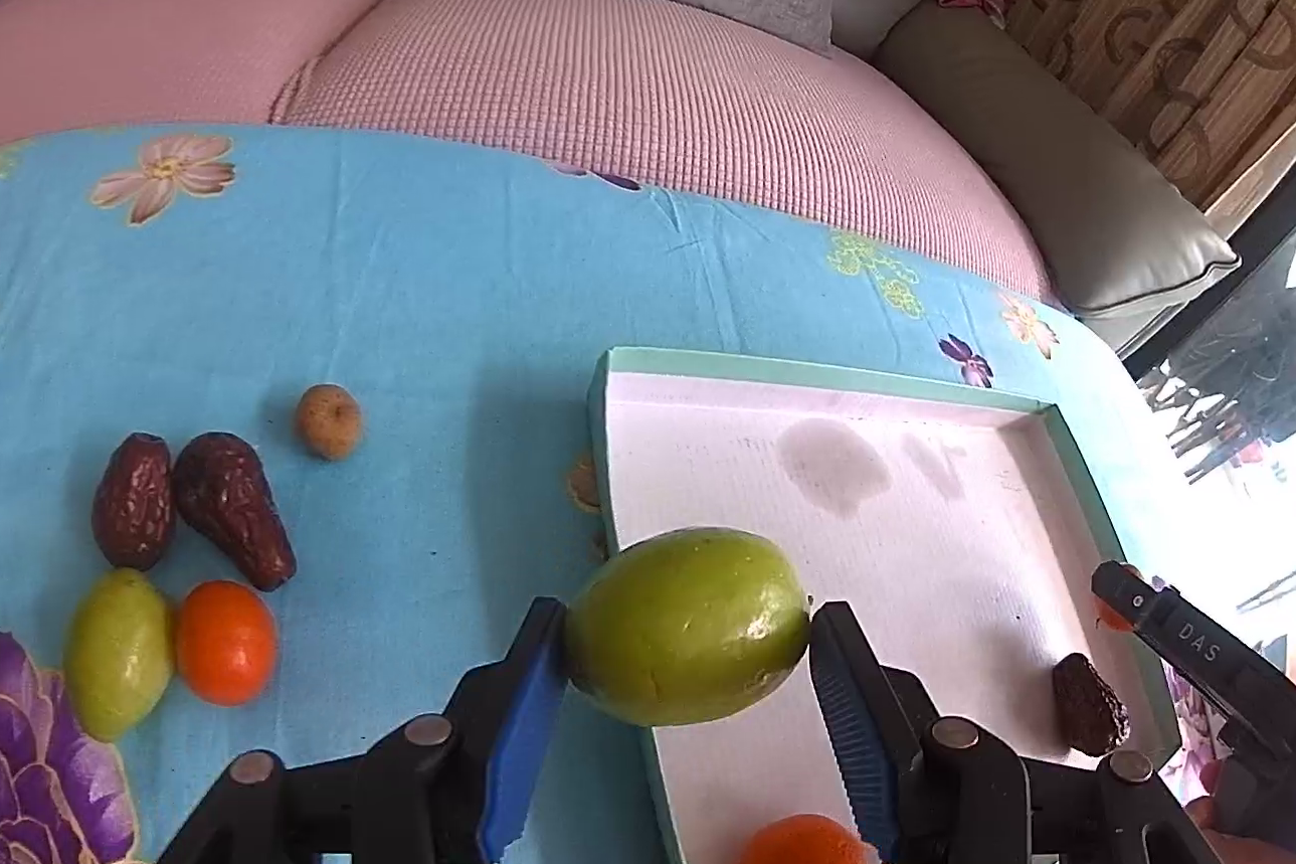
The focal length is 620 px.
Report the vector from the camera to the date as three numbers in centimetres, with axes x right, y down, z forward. (18.8, 11.7, 22.5)
